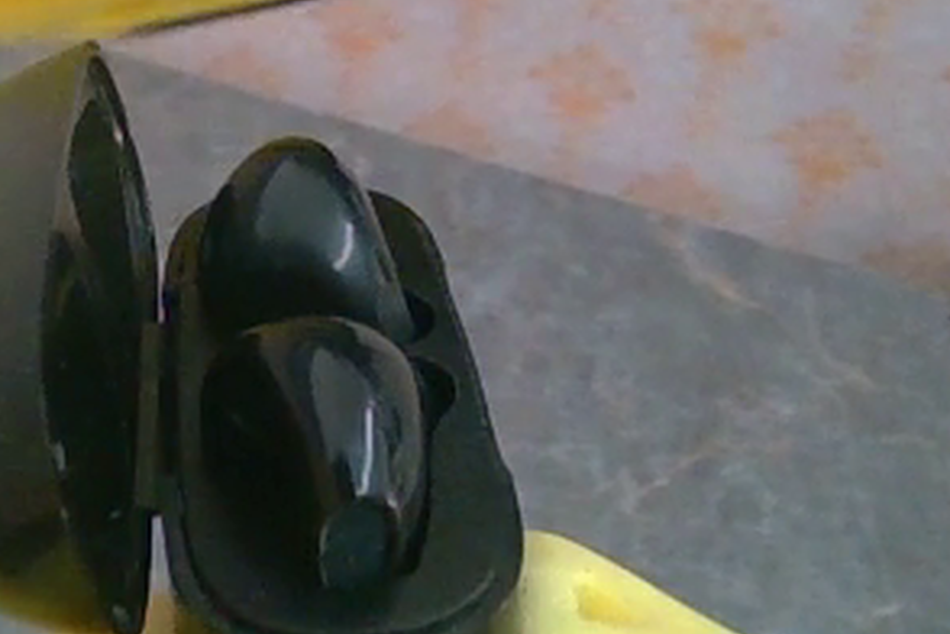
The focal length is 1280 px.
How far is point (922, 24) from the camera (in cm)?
65.6
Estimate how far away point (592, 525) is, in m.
0.52
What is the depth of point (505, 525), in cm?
7.2
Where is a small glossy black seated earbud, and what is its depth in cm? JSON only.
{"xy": [315, 412], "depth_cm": 6.7}
